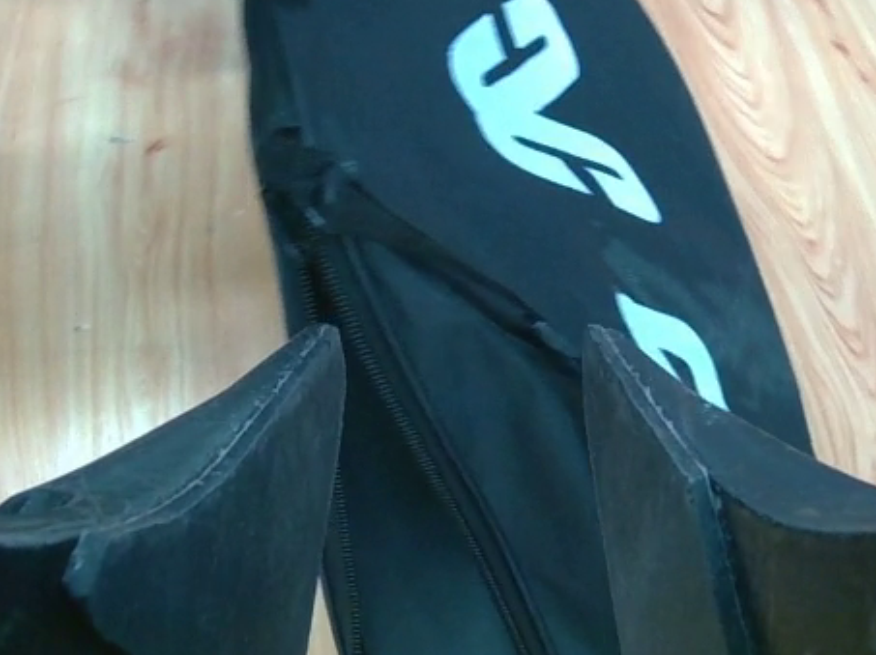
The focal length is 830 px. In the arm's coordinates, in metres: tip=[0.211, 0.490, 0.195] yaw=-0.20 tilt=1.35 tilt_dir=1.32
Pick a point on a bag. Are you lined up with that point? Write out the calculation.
Bag: at (499, 207)
Spot straight below the gripper: (366, 497)
Error right in the picture ≈ 0.033 m
Error up in the picture ≈ 0.081 m
Picture right, in the arm's axes = (cos(yaw), sin(yaw)) = (cos(-0.20), sin(-0.20)) = (0.980, -0.199)
Picture up, in the arm's axes = (-sin(yaw), cos(yaw)) = (0.199, 0.980)
Move = error right × picture right + error up × picture up = 0.033 × (0.980, -0.199) + 0.081 × (0.199, 0.980) = (0.048, 0.073) m
New position = tip + move = (0.211, 0.490) + (0.048, 0.073) = (0.259, 0.563) m
Length of the move = √(0.048² + 0.073²) = 0.087 m
Lined up (within 0.02 m)? 0.087 ≥ 0.02, so no
